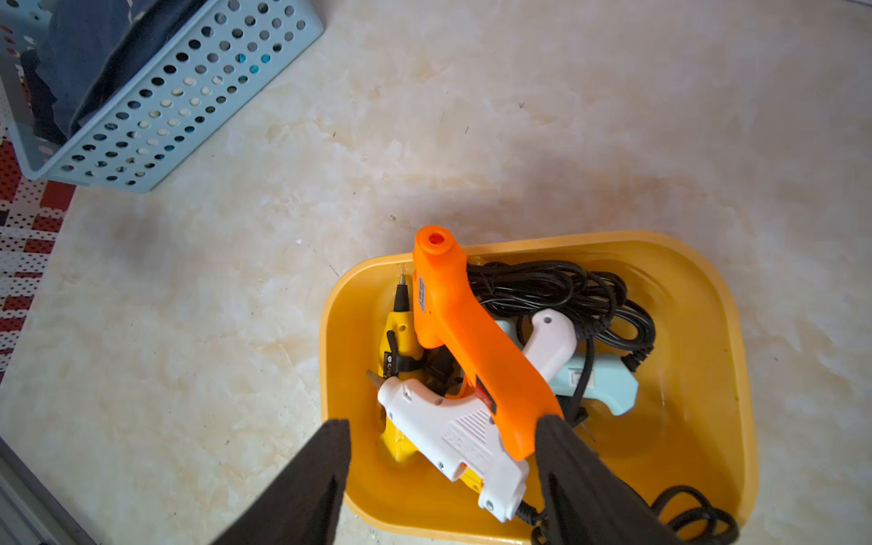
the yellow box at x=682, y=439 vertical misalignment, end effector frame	9.2 cm down
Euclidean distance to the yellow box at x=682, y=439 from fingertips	19.4 cm
